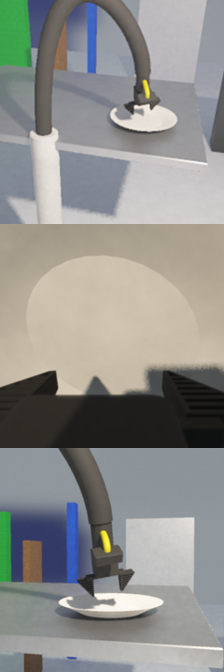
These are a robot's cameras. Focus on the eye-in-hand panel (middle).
the plate seen at [129, 302] camera range: 0.129m
pixel [221, 302] depth from viewpoint: 0.109m
depth at pixel [58, 265]: 0.126m
pixel [138, 268] camera depth: 0.115m
far object pixel [48, 260] vs pixel [155, 386]: pixel [155, 386]
point-to-point distance pixel [138, 268]–the plate seen at [129, 302]: 0.024m
pixel [213, 293] range from camera: 0.107m
